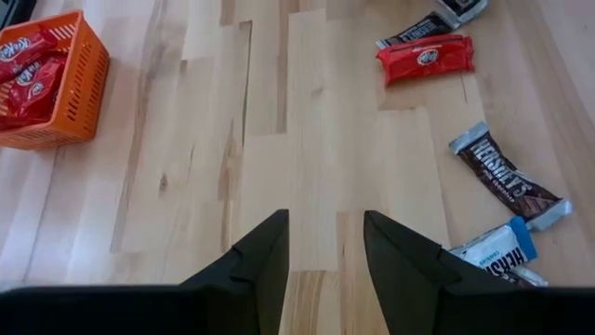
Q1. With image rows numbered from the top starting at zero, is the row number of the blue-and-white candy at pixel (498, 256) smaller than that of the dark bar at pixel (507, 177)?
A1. no

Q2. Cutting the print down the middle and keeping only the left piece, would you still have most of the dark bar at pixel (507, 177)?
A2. no

